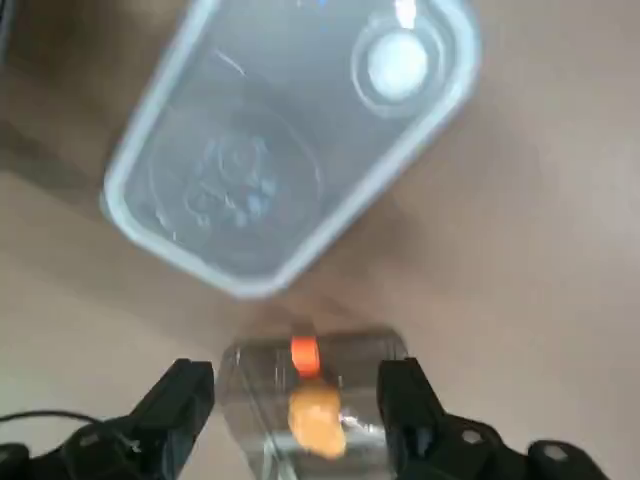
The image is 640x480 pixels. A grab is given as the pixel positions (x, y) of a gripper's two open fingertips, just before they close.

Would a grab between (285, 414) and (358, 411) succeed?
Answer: Yes

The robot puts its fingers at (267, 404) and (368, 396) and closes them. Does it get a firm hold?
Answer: Yes

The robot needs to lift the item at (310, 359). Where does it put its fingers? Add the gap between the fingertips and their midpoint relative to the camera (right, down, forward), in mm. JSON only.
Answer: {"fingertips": [[275, 383], [353, 378]], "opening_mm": 56, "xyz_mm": [-6, 99, 279]}

